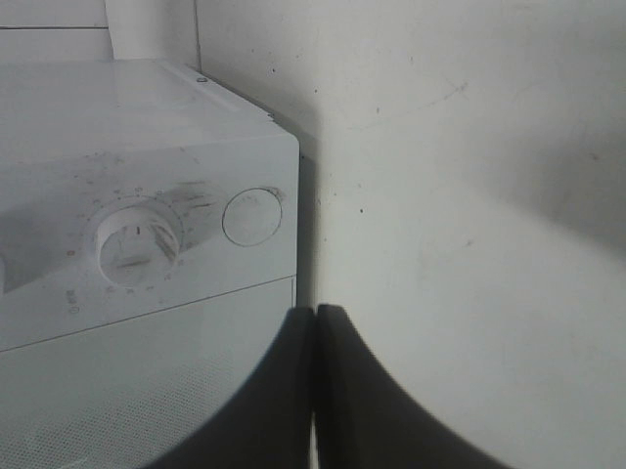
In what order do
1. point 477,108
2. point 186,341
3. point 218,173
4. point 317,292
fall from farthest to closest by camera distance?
point 317,292, point 186,341, point 218,173, point 477,108

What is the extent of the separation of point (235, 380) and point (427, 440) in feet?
0.881

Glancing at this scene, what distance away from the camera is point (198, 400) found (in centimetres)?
30.6

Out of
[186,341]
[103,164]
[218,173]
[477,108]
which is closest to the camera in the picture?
[477,108]

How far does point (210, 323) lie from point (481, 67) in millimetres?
204

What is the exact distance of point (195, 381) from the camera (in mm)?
300

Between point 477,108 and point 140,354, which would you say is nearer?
point 477,108

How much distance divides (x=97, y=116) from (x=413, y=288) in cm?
19.7

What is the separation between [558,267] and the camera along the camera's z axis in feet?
0.498

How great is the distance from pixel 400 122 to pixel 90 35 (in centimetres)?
83.6

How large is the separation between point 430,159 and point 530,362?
83mm

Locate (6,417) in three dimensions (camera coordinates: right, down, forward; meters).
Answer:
(-0.157, 0.104, 0.252)

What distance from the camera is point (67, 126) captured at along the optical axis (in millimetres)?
256

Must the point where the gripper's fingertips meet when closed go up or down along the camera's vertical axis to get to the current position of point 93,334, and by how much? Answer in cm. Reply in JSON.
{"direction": "down", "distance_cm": 3.1}

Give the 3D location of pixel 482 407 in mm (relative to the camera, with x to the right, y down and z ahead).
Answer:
(66, 75, 193)

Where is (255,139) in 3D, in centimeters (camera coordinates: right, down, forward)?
(-3.0, -4.0, 25.8)

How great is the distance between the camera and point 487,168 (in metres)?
0.171

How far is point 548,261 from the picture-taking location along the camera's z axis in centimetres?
15.5

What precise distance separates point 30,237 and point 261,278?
0.402 ft

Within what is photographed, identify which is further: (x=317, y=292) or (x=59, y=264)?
(x=317, y=292)

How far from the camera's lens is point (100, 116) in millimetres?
278

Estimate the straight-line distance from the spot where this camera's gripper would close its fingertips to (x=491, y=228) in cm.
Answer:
8.7

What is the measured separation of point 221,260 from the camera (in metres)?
0.274

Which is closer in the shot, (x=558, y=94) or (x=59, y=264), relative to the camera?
(x=558, y=94)

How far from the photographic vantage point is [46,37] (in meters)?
0.842

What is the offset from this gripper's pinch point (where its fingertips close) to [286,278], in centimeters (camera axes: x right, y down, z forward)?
(-1.7, 0.8, 18.1)

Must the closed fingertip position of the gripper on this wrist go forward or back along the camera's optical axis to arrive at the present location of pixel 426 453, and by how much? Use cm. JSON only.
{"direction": "back", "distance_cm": 5.8}
